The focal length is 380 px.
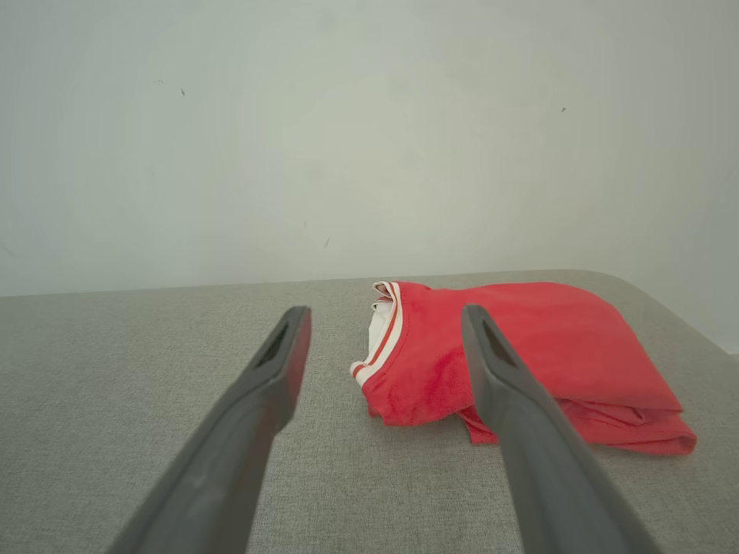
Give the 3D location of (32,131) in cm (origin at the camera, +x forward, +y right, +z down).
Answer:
(56.7, -49.4, -21.4)

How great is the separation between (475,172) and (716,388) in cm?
40.7

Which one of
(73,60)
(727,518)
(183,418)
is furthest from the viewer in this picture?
(73,60)

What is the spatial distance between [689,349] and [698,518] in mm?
180

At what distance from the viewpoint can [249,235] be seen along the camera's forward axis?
2.072ft

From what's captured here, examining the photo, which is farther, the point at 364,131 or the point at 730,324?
the point at 730,324

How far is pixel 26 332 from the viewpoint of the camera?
15.43 inches

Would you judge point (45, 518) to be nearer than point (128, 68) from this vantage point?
Yes

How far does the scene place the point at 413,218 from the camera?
61.1cm

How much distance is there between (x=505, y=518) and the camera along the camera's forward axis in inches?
7.84

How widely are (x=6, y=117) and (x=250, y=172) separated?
359 mm

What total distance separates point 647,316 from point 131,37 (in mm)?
716

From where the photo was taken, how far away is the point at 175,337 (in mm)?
356

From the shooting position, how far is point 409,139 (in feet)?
1.831

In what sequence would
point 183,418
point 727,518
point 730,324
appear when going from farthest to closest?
1. point 730,324
2. point 183,418
3. point 727,518

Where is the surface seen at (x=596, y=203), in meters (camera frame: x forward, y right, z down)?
(0.591, 0.371, -0.120)

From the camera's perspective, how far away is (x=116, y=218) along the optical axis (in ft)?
2.042

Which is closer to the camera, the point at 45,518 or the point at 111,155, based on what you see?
the point at 45,518

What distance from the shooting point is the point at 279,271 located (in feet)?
2.162

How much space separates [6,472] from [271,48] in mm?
517

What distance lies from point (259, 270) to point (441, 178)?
33.9cm

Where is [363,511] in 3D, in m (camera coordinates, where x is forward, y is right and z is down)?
(0.208, -0.003, 0.129)

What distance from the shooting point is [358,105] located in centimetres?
54.0
